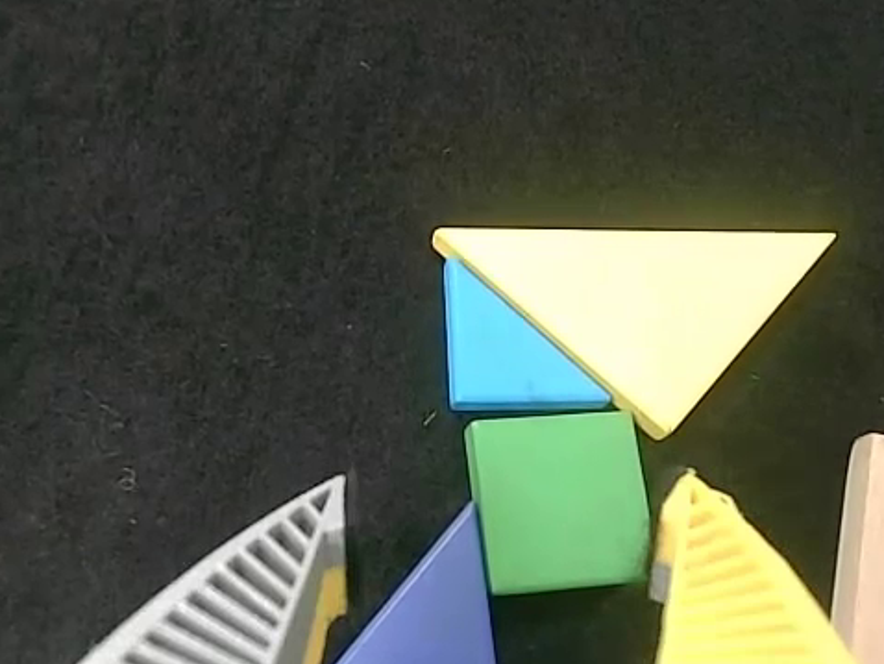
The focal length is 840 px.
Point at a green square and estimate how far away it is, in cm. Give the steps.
Location: (555, 498)
Edges: (551, 414), (568, 589)
Span in pixels = √((568 - 551)² + (589 - 414)²) = 176 px
True span ≈ 3.5 cm
Distance = focal length × true span / span in pixels = 840 × 3.5 / 176 = 16.7 cm
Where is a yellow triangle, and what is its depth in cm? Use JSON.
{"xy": [642, 295], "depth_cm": 19.0}
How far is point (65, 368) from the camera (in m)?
0.180
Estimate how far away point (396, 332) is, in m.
0.190
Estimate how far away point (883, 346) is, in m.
0.201
